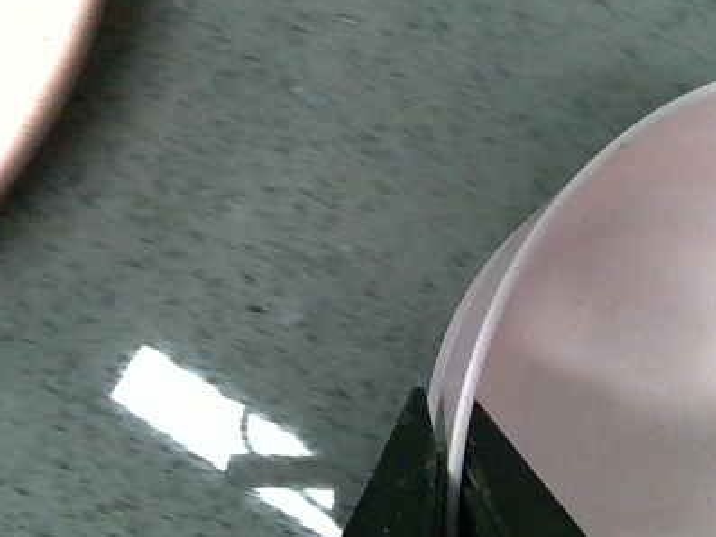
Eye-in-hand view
Input: What is the depth value of the spot at (31,462)?
Output: Roughly 6.8 inches from the viewpoint.
Input: What is the depth value of the spot at (15,164)?
Output: Roughly 6.2 inches from the viewpoint.
Input: What is the depth value of the spot at (697,254)?
Output: Roughly 5.7 inches from the viewpoint.
